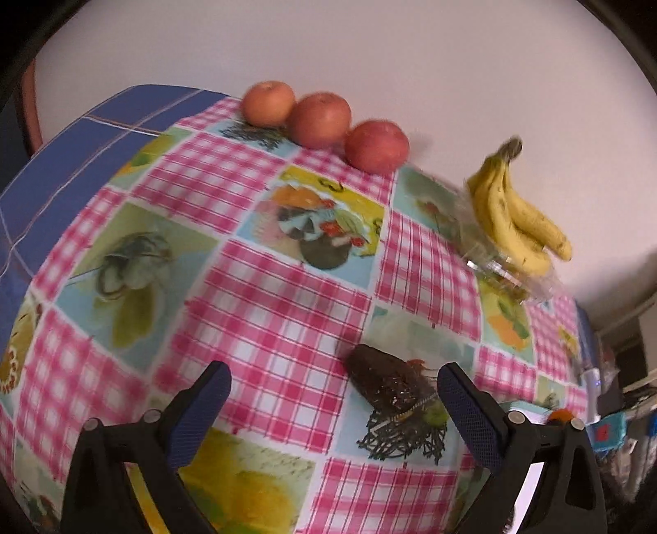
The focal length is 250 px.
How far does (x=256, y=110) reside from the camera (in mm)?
239

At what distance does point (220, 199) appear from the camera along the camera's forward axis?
194 mm

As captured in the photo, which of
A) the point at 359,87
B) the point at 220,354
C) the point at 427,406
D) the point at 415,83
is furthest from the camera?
the point at 359,87

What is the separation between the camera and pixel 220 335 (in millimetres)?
152

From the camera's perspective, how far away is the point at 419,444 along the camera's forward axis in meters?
0.160

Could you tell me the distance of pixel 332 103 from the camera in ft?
0.764

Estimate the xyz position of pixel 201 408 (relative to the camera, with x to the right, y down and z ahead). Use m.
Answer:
(-0.048, 0.043, 0.076)

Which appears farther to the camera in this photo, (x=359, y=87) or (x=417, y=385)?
(x=359, y=87)

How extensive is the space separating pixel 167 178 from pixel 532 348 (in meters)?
0.455

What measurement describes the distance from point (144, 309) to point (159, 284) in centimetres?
2.2

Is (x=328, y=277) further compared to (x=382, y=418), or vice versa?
(x=328, y=277)

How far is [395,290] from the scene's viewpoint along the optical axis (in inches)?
8.23

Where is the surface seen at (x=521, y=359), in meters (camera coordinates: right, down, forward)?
(0.219, 0.082, 0.226)

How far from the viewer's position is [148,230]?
0.162 metres

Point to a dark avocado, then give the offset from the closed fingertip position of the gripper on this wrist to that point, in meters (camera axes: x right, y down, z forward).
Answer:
(384, 376), offset (0.033, 0.020, 0.019)

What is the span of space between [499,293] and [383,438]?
22.9cm

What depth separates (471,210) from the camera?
23.4cm

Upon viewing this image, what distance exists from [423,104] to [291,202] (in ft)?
0.799

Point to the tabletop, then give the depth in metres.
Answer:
(263, 288), 0.176 metres
